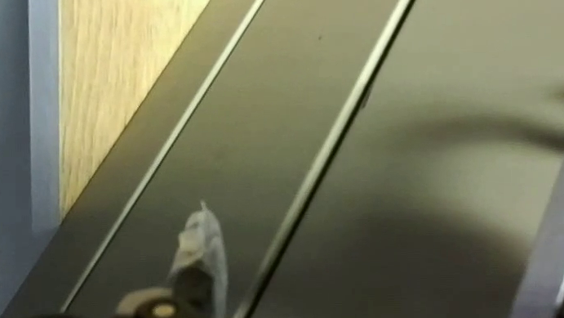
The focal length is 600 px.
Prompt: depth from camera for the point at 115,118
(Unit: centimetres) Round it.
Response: The estimated depth of the point at 115,118 from the camera is 29 centimetres.

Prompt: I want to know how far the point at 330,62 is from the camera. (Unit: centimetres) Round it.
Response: The point at 330,62 lies at roughly 25 centimetres from the camera.

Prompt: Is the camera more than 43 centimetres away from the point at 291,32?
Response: no

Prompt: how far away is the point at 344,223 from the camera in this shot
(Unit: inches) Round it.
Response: The z-distance from the camera to the point at 344,223 is 8 inches.

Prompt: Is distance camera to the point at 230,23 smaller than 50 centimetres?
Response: yes

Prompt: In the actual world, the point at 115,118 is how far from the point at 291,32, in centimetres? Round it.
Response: The straight-line distance between the point at 115,118 and the point at 291,32 is 10 centimetres.

